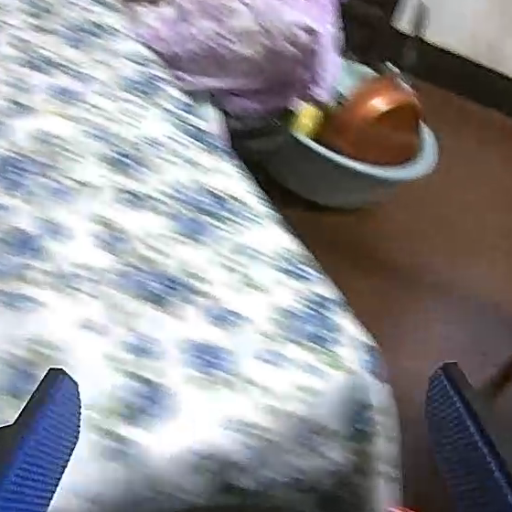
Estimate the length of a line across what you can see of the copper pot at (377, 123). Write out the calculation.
Real size ≈ 16.8 cm
Edge pixels: (359, 161), (401, 78)
Size in the image = sqrt((401 - 359)^2 + (161 - 78)^2) = 93 px
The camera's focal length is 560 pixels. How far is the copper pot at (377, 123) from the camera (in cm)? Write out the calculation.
Depth = focal length * real size / size in the image = 560 * 16.8 / 93 = 101.2 cm
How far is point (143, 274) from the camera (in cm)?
20.2
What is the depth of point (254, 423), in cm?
17.6
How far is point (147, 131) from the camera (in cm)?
25.8
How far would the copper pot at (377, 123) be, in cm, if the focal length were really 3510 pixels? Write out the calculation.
Depth = focal length * real size / size in the image = 3510 * 16.8 / 93 = 634.1 cm
